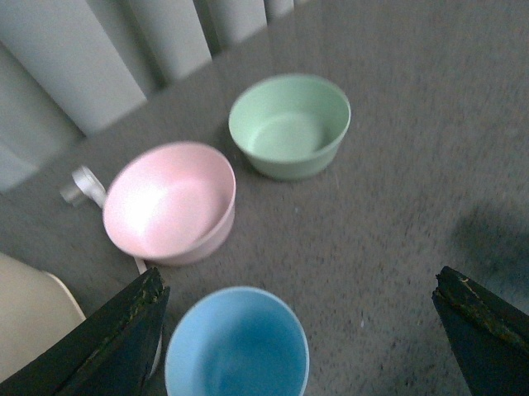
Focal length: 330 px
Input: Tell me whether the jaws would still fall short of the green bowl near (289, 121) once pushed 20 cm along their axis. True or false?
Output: True.
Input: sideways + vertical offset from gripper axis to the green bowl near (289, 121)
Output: Right: 2.1 cm, then down: 3.9 cm.
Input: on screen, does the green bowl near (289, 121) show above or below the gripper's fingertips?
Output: Above.
